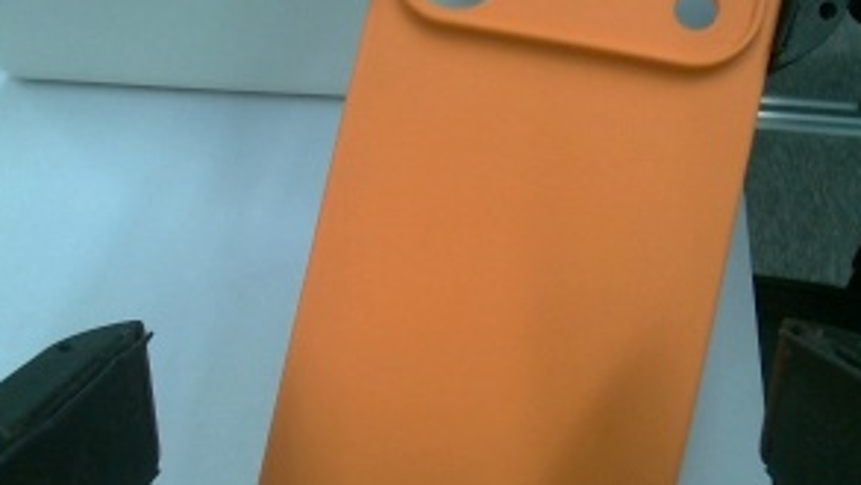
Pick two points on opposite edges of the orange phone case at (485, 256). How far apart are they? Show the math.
Actual size ≈ 6.9 cm
Edges: (320, 220), (716, 308)
Apparent size = √((716 − 320)² + (308 − 220)²) = 406 px
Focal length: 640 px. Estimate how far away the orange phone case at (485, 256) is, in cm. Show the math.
Distance = focal length × actual size / apparent size = 640 × 6.9 / 406 = 10.9 cm
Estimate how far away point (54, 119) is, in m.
0.334
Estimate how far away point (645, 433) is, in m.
0.107
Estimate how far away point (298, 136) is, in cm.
31.0
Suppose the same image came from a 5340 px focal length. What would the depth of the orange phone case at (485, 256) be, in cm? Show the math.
Distance = focal length × actual size / apparent size = 5340 × 6.9 / 406 = 90.8 cm
